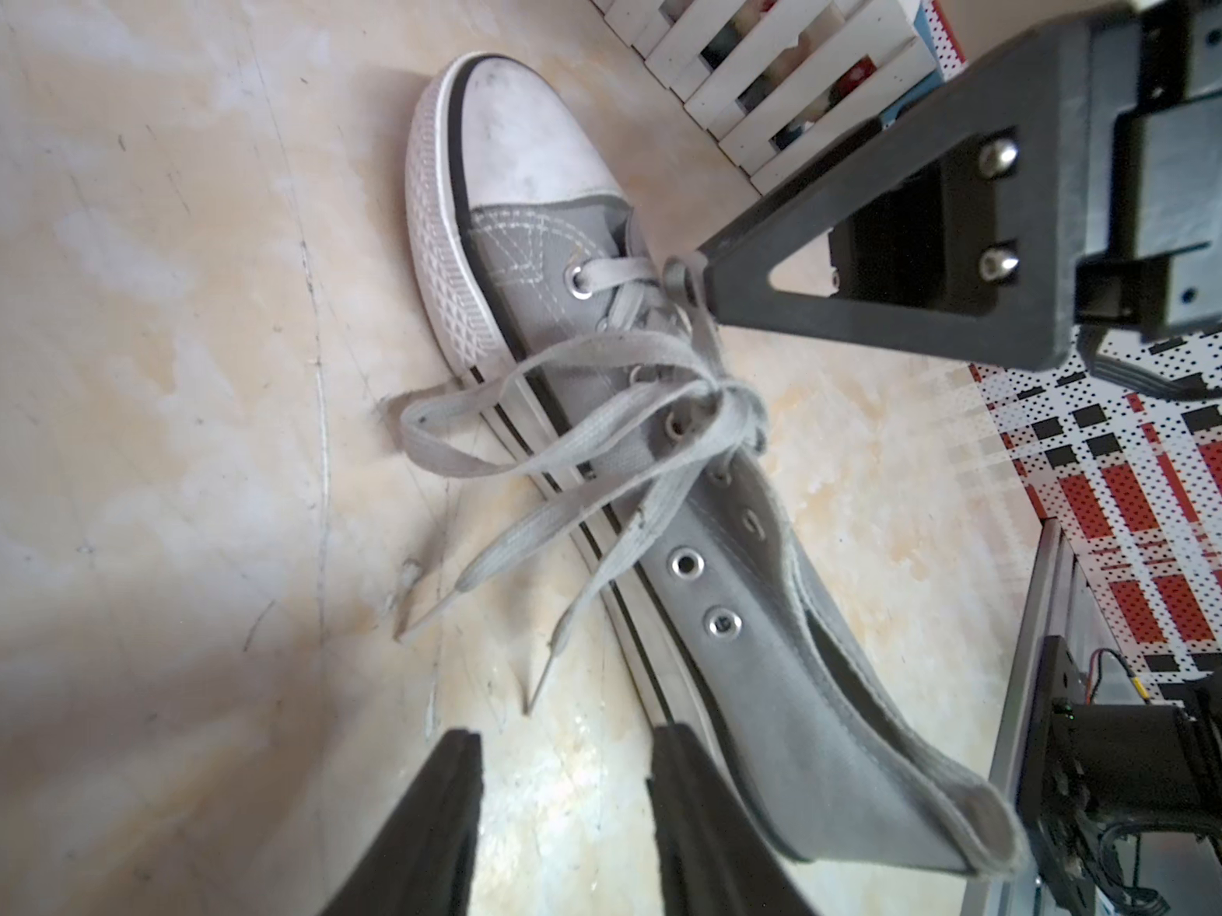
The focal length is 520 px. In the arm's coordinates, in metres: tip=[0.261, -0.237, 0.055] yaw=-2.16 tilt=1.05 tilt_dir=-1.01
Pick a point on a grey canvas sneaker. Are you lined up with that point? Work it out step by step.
Grey canvas sneaker: pixel (588, 367)
Going straight down, the gripper lands at: (455, 750)
Offset right in the image ≈ 0.010 m
Offset up in the image ≈ 0.086 m
Image right, in the arm's axes = (cos(yaw), sin(yaw)) = (cos(-2.16), sin(-2.16)) = (-0.556, -0.831)
Image up, in the arm's axes = (-sin(yaw), cos(yaw)) = (0.831, -0.556)
Move = offset right × image right + offset up × image up = 0.010 × (-0.556, -0.831) + 0.086 × (0.831, -0.556) = (0.066, -0.056) m
Goal = tip + move = (0.261, -0.237) + (0.066, -0.056) = (0.327, -0.293) m
Length of the move = √(0.066² + (-0.056)²) = 0.087 m
Lined up (within 0.02 m)? 0.087 ≥ 0.02, so no
